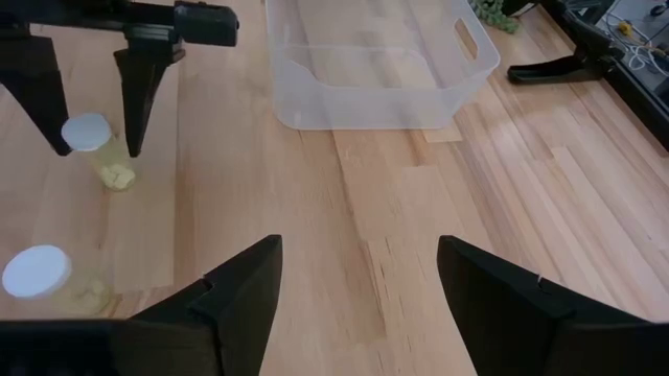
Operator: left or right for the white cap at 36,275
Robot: Pretty sure it's left.
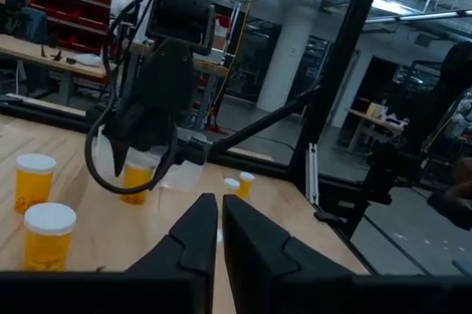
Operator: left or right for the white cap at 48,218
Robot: Pretty sure it's left.
